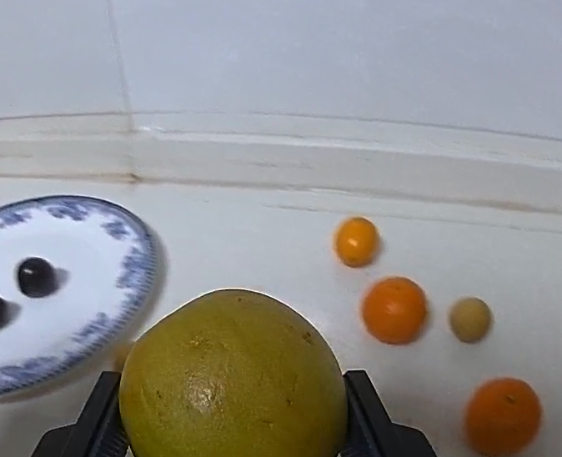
Between the plate at (134, 255) and the surface at (442, 5), the distance is 29.5 centimeters.
Between the surface at (112, 247) and the surface at (539, 92), the distance is 35.9 centimeters.
Between the small tan fruit at (469, 319) and the yellow pear at (234, 405), the distance is 23.5 centimeters.
Between the surface at (241, 303) and the surface at (504, 146), the distance is 36.5 centimeters.
